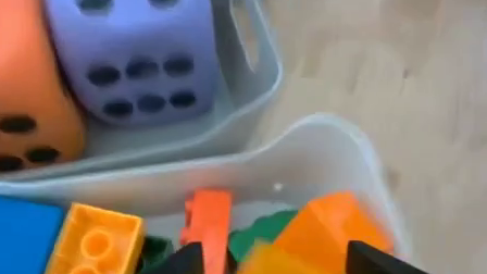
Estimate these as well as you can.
Which side of the frame should the arm head for if it wants to avoid the orange brick at 88,261: left or right? Answer: Right.
Of the blue brick at 3,253 and the orange brick at 88,261, how many sit further right in the photo than the orange brick at 88,261: one or none? Answer: None.
Is the pixel column number of the blue brick at 3,253 lower than that of the image's centre column? Answer: Yes.
